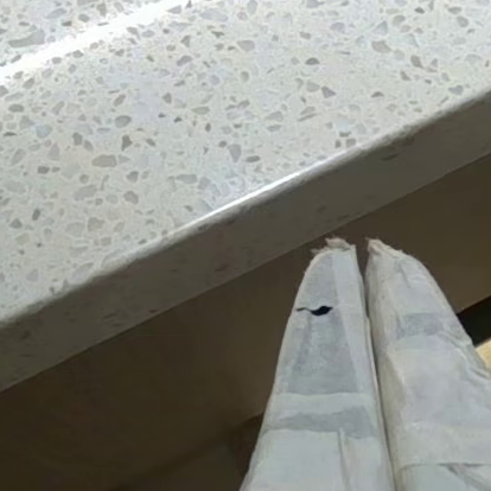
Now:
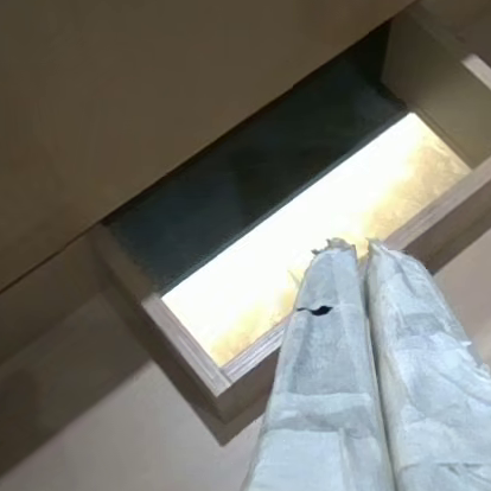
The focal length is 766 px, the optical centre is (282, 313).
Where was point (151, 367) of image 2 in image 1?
out of view
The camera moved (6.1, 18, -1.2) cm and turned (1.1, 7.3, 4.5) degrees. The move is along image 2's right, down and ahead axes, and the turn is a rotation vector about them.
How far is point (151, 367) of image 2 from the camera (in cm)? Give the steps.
Same point in image 1: out of view, so can't triangulate
Depth: about 72.9 cm
